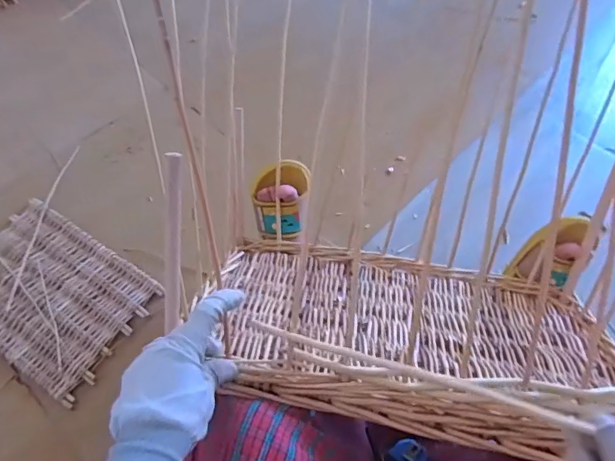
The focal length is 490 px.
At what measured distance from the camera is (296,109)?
106.7cm

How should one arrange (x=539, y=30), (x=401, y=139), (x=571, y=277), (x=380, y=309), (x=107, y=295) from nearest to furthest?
(x=380, y=309), (x=571, y=277), (x=107, y=295), (x=401, y=139), (x=539, y=30)

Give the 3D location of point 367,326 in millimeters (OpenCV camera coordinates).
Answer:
(78, 124, 648)

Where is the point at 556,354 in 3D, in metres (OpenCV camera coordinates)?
(0.313, 0.157, 0.647)

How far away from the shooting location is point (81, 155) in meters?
0.997

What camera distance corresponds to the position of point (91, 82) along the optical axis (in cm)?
110.9

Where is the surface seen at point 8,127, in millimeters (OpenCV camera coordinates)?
(-641, -220, 1016)

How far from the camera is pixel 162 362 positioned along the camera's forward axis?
412 millimetres

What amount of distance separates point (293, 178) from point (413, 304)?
0.895 feet

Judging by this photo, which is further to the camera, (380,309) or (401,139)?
(401,139)

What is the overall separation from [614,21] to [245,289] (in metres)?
1.470

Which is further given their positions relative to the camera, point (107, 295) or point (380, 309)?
point (107, 295)

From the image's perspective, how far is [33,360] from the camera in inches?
30.94

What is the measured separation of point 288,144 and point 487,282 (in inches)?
19.49

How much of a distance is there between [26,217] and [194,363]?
0.682 meters

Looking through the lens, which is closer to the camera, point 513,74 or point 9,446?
point 9,446

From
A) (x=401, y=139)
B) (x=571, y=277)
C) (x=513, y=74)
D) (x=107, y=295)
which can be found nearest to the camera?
(x=571, y=277)

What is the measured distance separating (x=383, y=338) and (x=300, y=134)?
22.53 inches

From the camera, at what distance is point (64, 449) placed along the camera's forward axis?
29.13 inches

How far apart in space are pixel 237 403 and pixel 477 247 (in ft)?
2.339

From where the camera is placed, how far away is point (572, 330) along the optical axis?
69.9 centimetres

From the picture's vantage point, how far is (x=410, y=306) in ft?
2.334

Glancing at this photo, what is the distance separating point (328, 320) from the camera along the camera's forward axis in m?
0.643
